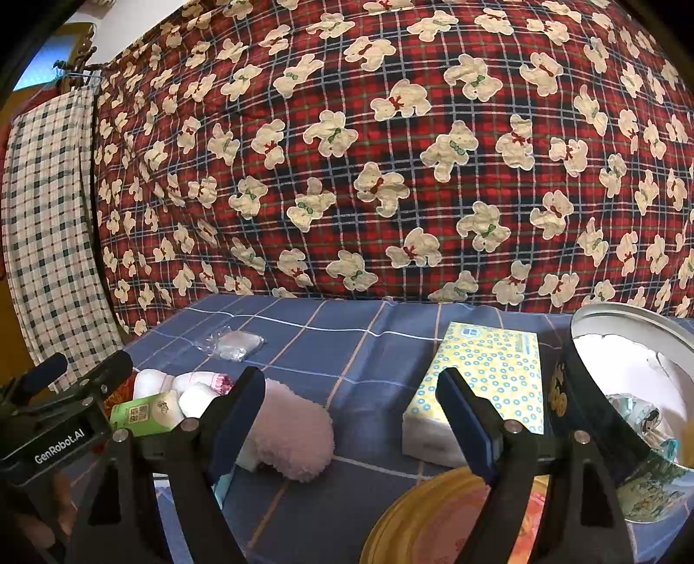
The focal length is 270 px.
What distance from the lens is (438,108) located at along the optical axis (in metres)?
0.257

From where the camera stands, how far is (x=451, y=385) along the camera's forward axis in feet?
0.317

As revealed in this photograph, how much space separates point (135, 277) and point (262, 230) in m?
0.513

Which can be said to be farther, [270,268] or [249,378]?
[270,268]

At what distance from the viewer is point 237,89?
0.301m

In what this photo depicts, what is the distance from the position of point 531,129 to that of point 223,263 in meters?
0.574

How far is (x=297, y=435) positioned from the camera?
150 millimetres

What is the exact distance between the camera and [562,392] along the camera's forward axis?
0.520 feet

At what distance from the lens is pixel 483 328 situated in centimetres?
22.5

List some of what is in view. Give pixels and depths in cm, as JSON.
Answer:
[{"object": "blue-checked desk", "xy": [347, 339], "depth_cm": 32.7}]

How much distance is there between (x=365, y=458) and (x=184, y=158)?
54.1 cm

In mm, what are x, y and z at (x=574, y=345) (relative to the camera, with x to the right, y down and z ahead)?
(180, 37, 156)

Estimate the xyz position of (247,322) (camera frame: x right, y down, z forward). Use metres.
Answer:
(-0.155, 0.035, 0.382)

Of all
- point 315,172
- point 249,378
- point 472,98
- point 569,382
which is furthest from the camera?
point 315,172

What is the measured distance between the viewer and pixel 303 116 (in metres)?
0.304

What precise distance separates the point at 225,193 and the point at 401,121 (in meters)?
0.297

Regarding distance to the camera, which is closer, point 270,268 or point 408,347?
point 408,347

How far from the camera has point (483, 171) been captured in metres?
0.281
